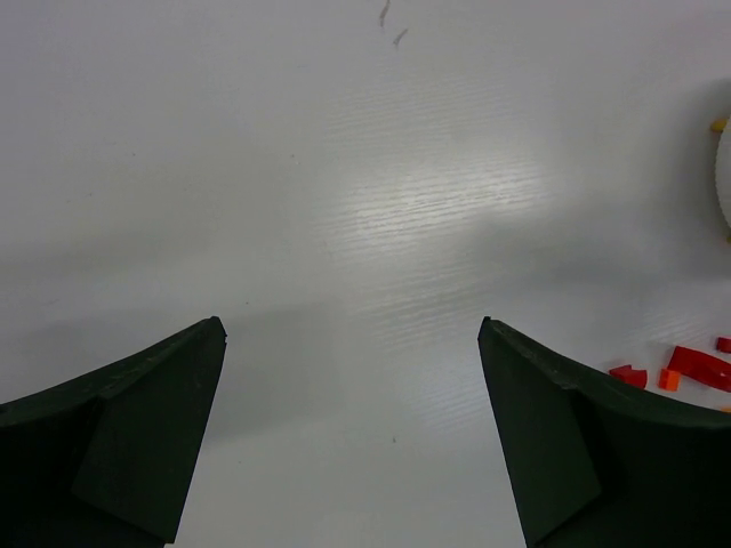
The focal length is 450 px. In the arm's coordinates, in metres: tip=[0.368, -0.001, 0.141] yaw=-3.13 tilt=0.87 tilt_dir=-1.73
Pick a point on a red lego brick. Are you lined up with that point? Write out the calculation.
Red lego brick: at (704, 368)
Going straight down, the gripper lands at: (317, 301)
Gap right in the image ≈ 0.286 m
Gap up in the image ≈ -0.058 m
Image right, in the arm's axes = (cos(yaw), sin(yaw)) = (cos(-3.13), sin(-3.13)) = (-1.000, -0.012)
Image up, in the arm's axes = (-sin(yaw), cos(yaw)) = (0.012, -1.000)
Move = gap right × image right + gap up × image up = 0.286 × (-1.000, -0.012) + (-0.058) × (0.012, -1.000) = (-0.287, 0.055) m
New position = tip + move = (0.368, -0.001) + (-0.287, 0.055) = (0.081, 0.054) m
Length of the move = √((-0.287)² + 0.055²) = 0.292 m
Lined up (within 0.02 m)? 0.292 ≥ 0.02, so no
